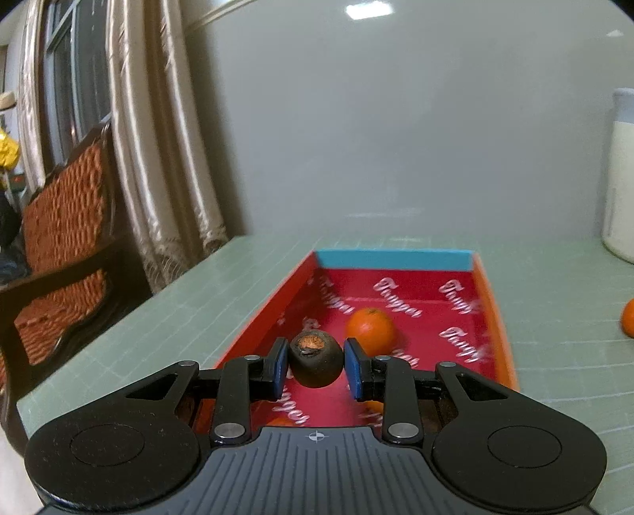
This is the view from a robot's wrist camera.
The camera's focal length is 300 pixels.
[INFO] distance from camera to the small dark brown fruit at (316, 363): 12.9 cm
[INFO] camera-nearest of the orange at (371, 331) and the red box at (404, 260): the orange
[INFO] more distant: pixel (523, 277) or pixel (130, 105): pixel (130, 105)
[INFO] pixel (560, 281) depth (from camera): 26.8 cm
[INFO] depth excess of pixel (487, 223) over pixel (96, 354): 16.7 cm
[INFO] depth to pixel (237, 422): 6.4 cm
